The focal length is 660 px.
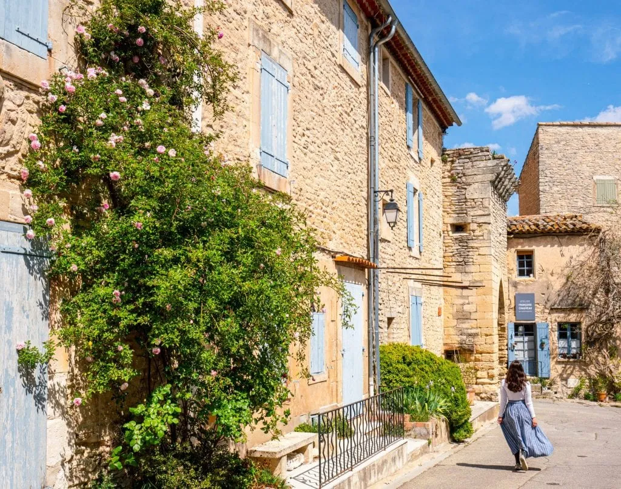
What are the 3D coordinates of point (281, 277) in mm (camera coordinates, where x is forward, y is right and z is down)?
(5422, -235, 270)

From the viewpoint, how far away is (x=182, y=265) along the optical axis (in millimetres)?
4820

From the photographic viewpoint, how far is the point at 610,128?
83.8 feet

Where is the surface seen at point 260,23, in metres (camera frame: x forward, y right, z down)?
(8.13, -0.61, -2.70)

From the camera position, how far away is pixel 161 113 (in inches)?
209

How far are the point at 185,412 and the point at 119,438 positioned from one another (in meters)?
0.63

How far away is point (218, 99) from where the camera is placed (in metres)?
6.57

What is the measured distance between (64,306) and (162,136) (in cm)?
148

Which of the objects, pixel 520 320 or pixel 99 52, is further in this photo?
pixel 520 320

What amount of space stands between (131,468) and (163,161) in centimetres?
248

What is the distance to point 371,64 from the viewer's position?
12.1 m

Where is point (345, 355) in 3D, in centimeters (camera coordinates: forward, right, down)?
(1023, 54, 171)

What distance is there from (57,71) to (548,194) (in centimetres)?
2342

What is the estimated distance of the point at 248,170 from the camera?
239 inches

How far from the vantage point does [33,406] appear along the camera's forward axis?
4.51m

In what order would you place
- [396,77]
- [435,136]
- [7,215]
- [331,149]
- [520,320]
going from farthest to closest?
[520,320], [435,136], [396,77], [331,149], [7,215]

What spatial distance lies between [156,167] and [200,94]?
180cm

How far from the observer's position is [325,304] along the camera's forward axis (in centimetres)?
954

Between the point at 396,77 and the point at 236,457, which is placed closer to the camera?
the point at 236,457

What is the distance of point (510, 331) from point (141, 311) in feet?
60.6

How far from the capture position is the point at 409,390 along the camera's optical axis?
10.9 meters

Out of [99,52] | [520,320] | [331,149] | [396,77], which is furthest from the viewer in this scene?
[520,320]

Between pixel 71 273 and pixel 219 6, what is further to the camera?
pixel 219 6
